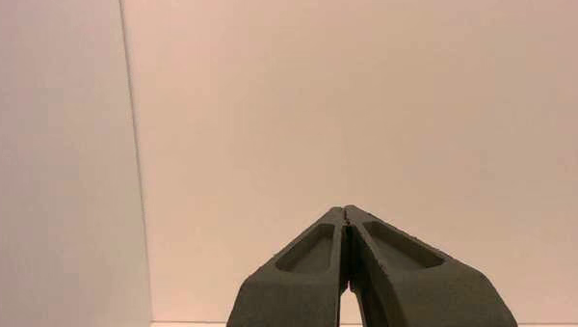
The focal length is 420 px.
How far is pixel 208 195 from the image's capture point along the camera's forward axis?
23.04 inches

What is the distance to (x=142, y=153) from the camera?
57.3 cm

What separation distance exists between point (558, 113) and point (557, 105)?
0.41 inches

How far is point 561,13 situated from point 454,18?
13.2cm

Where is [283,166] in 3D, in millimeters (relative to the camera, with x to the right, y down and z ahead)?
(-6, 4, 564)

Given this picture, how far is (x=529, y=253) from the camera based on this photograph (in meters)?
0.582

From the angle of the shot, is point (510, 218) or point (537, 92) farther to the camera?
point (510, 218)

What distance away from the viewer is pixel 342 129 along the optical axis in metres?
0.540

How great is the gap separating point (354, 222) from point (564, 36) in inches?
20.33

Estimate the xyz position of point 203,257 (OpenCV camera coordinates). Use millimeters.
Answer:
(-122, 135, 615)

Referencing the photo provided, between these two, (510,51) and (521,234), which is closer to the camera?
(510,51)

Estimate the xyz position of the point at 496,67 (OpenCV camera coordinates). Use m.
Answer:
(0.260, -0.121, 0.501)

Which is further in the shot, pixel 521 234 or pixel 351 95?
pixel 521 234

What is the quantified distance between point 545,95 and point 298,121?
12.58 inches

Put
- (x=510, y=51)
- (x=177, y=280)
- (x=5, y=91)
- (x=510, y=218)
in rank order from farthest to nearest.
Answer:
(x=177, y=280) → (x=510, y=218) → (x=510, y=51) → (x=5, y=91)

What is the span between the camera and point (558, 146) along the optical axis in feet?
1.737

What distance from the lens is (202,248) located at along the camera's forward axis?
0.610 meters

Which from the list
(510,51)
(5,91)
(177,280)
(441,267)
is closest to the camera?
(441,267)

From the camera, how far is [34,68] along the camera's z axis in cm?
38.3

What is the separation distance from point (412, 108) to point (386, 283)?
0.471 m

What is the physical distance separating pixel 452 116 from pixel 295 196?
233 millimetres

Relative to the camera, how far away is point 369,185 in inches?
22.08

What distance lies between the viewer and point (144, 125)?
22.13 inches
